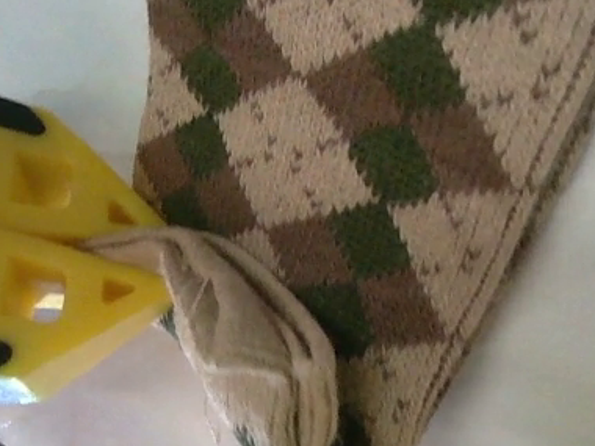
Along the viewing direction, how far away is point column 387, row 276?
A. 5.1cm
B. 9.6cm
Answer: B
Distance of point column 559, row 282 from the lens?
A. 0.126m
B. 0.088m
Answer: B
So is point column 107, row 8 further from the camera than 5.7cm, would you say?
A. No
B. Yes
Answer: B
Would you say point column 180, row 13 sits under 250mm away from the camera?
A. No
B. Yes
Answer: B
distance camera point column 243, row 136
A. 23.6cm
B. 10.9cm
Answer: B
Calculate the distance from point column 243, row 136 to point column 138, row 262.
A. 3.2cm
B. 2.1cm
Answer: A
